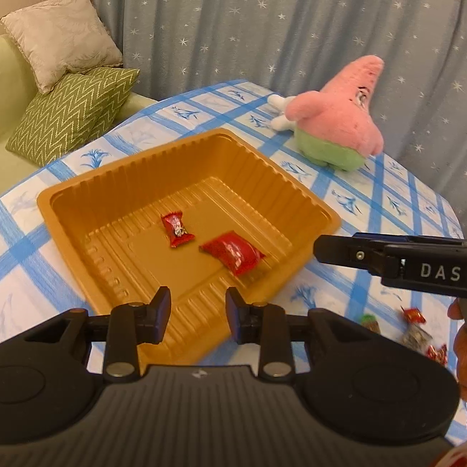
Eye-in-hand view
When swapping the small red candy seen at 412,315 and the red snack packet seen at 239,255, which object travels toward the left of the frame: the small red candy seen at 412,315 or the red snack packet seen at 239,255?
the small red candy
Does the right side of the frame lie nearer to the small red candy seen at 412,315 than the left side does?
yes
